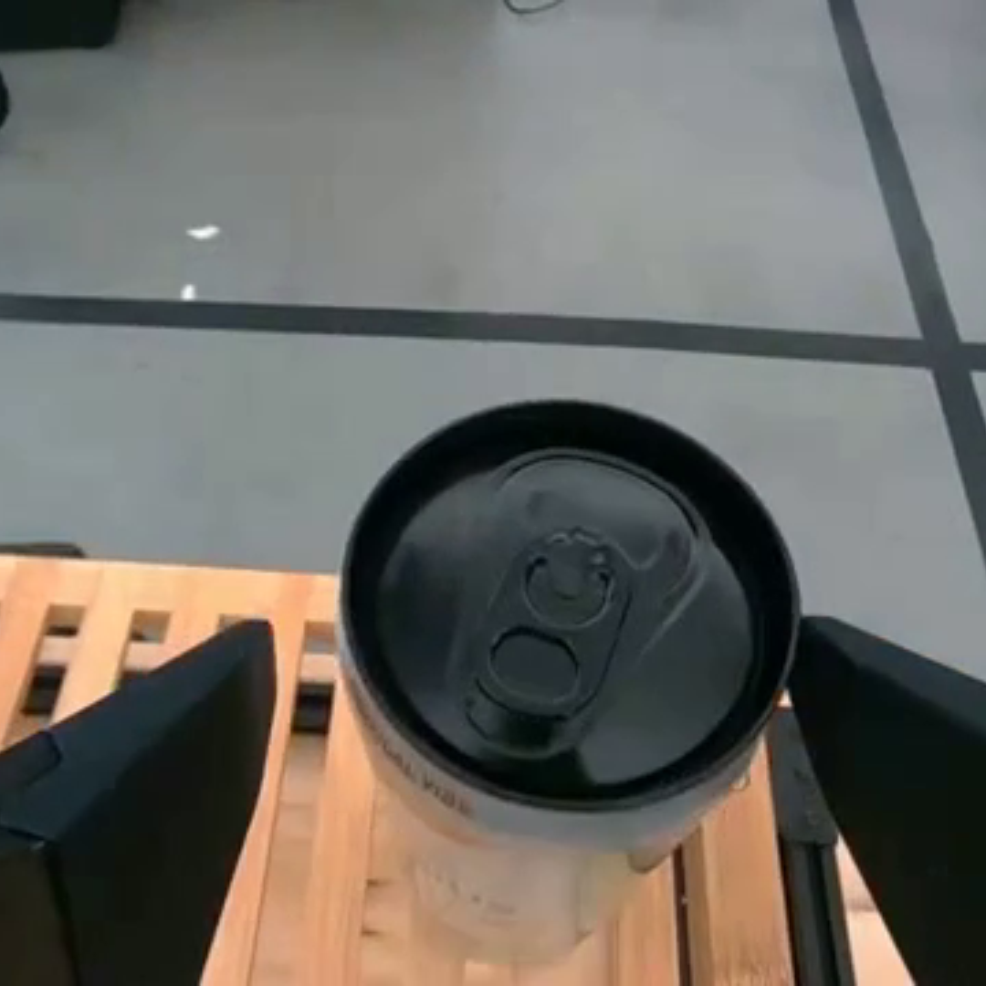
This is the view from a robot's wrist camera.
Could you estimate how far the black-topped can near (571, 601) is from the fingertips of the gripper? Something like 0.3 inches.
